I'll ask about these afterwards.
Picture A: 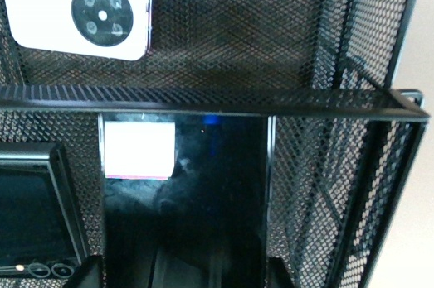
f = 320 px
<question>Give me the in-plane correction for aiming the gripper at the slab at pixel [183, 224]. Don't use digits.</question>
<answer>zero centimetres to the left; three centimetres up</answer>
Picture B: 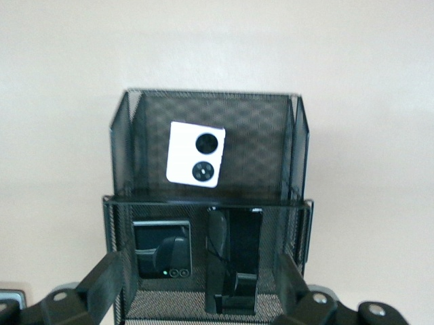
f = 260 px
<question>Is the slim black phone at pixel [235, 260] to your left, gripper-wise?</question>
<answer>no</answer>
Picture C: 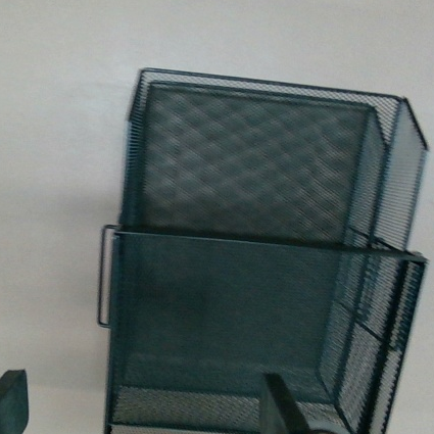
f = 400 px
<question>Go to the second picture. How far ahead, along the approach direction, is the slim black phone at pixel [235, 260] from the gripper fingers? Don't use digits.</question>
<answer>eighteen centimetres</answer>
